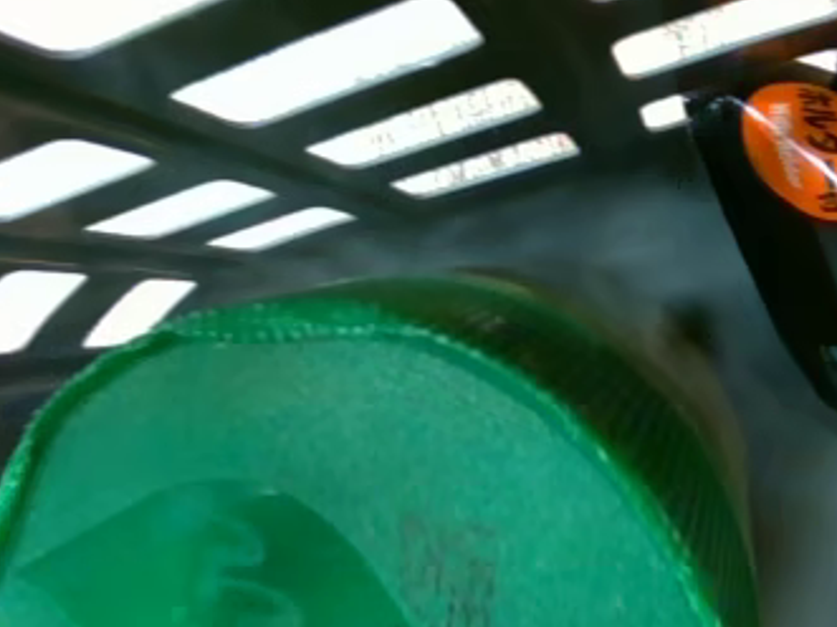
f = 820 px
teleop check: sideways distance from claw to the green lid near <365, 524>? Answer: That's 1 centimetre to the left.
